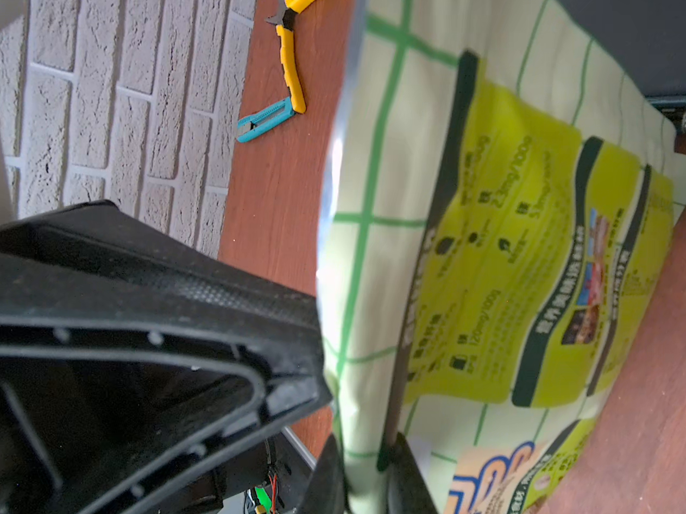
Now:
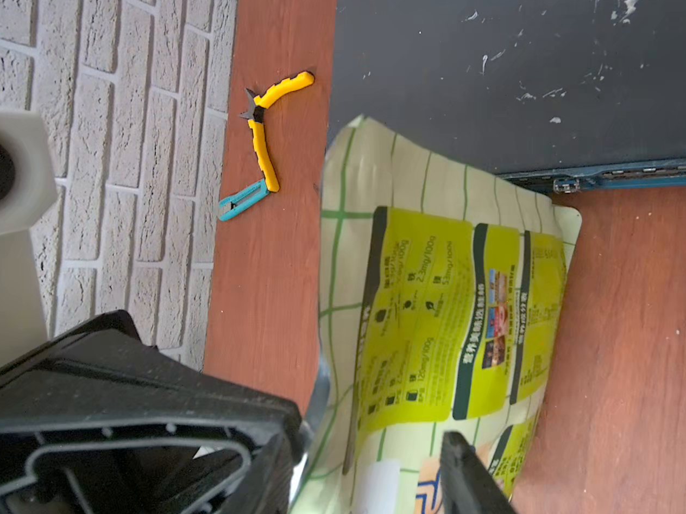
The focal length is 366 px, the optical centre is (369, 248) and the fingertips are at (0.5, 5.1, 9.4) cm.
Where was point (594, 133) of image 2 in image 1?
out of view
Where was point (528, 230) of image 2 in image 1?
[650, 165]
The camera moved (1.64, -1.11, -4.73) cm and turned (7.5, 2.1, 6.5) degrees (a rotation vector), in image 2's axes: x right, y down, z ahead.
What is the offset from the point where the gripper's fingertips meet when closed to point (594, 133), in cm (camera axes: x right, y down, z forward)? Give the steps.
Same point in image 1: out of view, so can't triangulate
Estimated depth ≈ 20.4 cm
Right of the camera ≈ 12.6 cm
Down from the camera ≈ -6.0 cm
Offset = (right, down, depth) − fingertips = (12.6, -6.0, 20.4) − (0.5, 5.1, 9.4) = (12.1, -11.1, 11.0) cm
Would closing now pinch that exact spot? no
